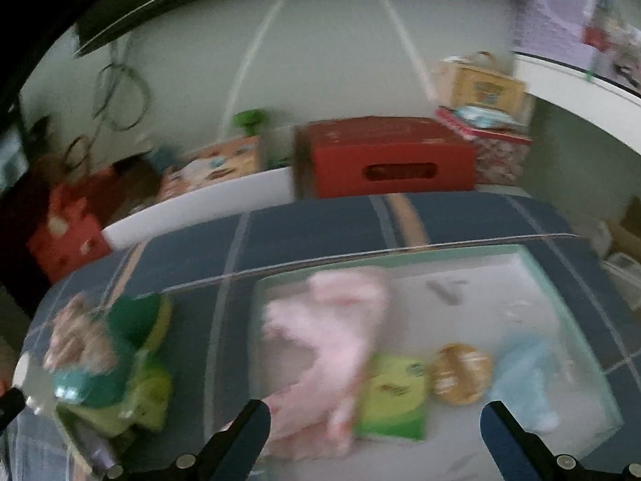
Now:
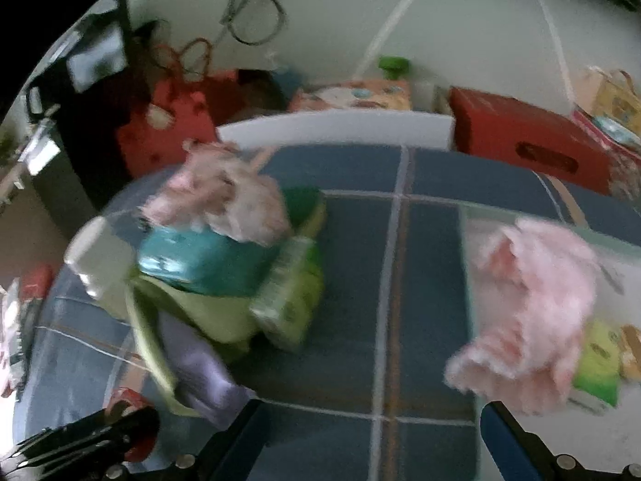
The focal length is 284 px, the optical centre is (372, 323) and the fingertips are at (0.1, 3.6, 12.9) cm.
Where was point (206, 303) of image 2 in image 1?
[95, 413]
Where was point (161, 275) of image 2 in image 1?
[65, 400]
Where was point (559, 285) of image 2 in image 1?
[323, 344]
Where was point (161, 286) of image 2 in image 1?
[68, 407]
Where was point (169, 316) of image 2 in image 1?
[81, 424]
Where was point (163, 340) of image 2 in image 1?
[82, 441]
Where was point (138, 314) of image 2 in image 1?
[63, 426]
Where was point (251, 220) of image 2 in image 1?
[93, 363]
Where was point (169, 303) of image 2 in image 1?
[76, 416]
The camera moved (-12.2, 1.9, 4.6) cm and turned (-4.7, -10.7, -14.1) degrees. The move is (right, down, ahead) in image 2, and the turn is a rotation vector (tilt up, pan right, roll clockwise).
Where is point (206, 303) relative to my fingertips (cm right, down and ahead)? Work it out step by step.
Same point in image 1: (95, 413)
Lens distortion: too large to triangulate
Depth by eye ≈ 14.6 cm
Right of the camera ≈ -9.8 cm
Down from the camera ≈ -1.1 cm
Offset = (right, down, depth) - fingertips = (-9.8, -1.1, 14.6) - (0.1, 3.6, 12.9) = (-9.9, -4.7, 1.7) cm
Would closing now pinch that exact spot? no
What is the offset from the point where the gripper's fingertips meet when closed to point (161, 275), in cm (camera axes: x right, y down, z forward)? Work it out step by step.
Same point in image 1: (65, 400)
Lens distortion: too large to triangulate
Depth by eye ≈ 13.4 cm
Right of the camera ≈ -12.7 cm
Down from the camera ≈ -2.9 cm
Offset = (right, down, depth) - fingertips = (-12.7, -2.9, 13.4) - (0.1, 3.6, 12.9) = (-12.8, -6.5, 0.5) cm
Would closing now pinch that exact spot? no
